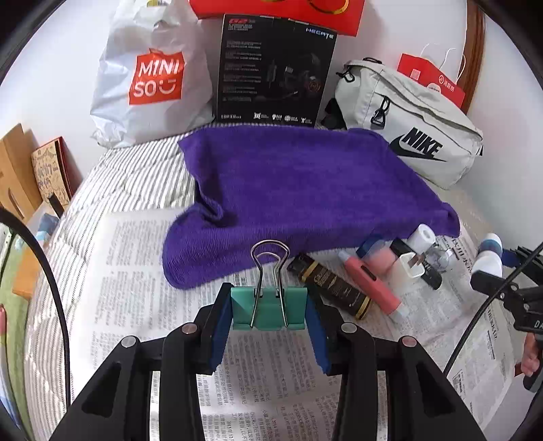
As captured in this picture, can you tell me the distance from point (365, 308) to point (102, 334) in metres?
0.21

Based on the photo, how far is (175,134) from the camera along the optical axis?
1.049ft

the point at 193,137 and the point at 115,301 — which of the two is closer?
the point at 115,301

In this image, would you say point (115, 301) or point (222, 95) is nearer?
point (115, 301)

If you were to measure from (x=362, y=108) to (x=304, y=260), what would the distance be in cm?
34.9

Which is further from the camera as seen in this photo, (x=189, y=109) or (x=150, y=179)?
(x=189, y=109)

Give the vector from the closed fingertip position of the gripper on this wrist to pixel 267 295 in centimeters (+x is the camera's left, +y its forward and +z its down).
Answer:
(0.0, -2.3, -0.3)

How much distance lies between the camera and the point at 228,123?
372 mm

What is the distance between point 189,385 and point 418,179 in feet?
1.23

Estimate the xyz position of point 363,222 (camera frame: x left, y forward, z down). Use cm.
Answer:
(-8.7, 17.6, -1.2)

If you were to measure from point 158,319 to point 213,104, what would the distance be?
0.39 m

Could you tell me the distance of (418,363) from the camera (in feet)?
0.16

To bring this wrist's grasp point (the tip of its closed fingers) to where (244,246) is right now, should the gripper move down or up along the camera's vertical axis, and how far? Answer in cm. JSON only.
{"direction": "up", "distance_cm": 2.7}

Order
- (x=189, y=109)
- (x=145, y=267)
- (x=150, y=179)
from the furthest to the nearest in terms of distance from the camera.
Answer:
(x=189, y=109) > (x=150, y=179) > (x=145, y=267)

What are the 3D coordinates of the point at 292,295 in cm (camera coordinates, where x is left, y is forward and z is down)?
(-1.3, 10.6, 3.1)

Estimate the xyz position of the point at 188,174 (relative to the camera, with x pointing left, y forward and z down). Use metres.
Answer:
(0.104, 0.250, -0.080)

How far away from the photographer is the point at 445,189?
1.155 feet

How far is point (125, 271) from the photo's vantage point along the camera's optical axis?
0.15m

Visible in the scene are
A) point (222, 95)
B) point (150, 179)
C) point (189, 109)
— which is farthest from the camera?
point (222, 95)

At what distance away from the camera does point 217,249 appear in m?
0.15

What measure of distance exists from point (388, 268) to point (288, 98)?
1.168 ft

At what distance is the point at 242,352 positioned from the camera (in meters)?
0.13

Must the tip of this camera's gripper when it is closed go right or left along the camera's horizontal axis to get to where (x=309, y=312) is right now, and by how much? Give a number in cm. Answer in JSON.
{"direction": "right", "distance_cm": 2.1}

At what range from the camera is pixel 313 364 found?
126 millimetres

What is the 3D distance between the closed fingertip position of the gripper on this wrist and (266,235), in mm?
44

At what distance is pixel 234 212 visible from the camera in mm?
208

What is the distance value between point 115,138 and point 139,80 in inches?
4.68
